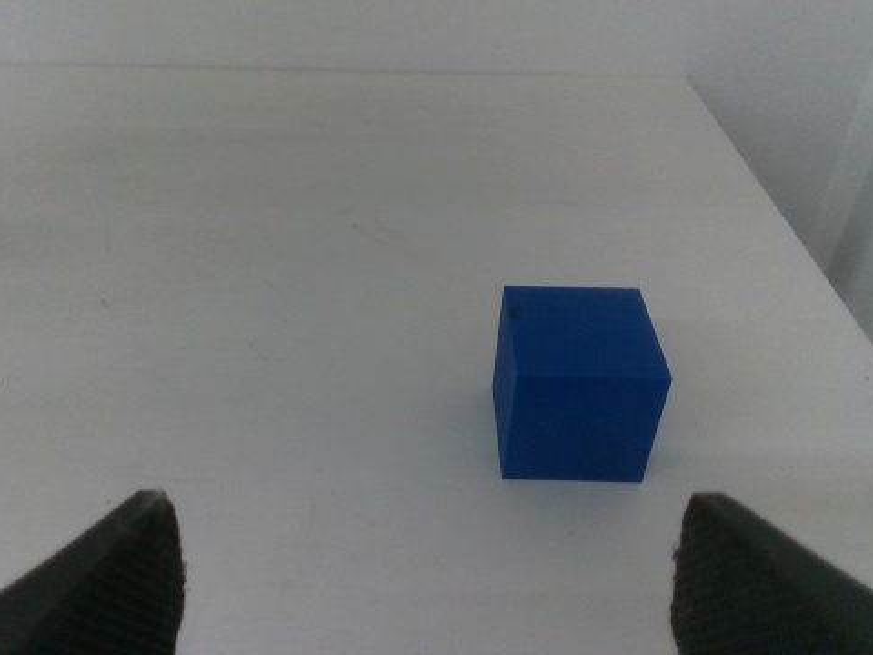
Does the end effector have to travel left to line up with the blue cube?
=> No.
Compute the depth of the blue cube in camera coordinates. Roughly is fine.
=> The camera sees the blue cube at a depth of 274 mm.
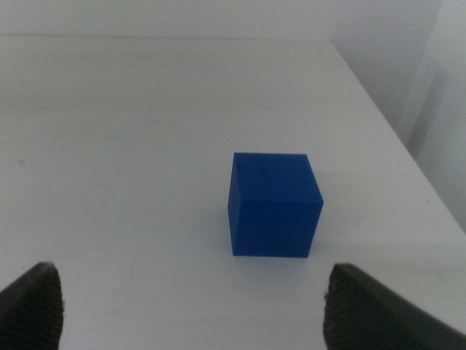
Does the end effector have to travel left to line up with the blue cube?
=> No.
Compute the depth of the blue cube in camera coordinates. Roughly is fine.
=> The camera sees the blue cube at a depth of 274 mm.
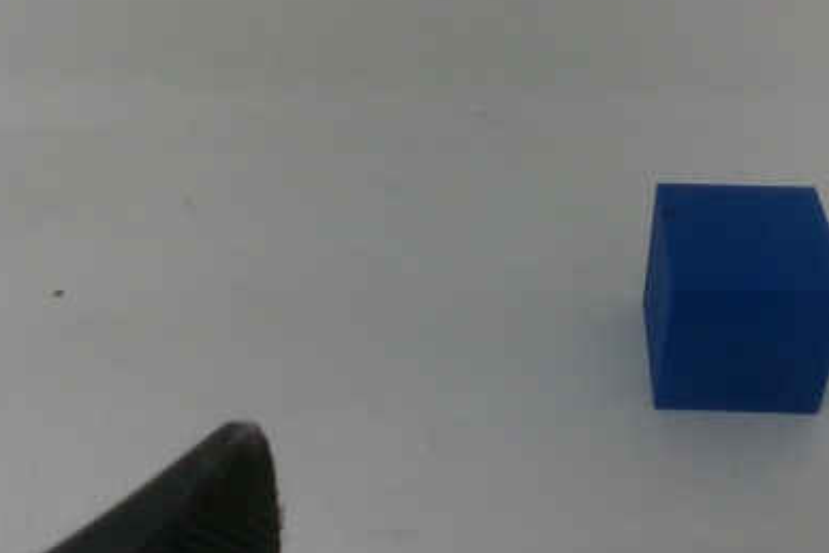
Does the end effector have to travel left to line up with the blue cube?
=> No.
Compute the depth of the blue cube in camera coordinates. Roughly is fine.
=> The camera sees the blue cube at a depth of 273 mm.
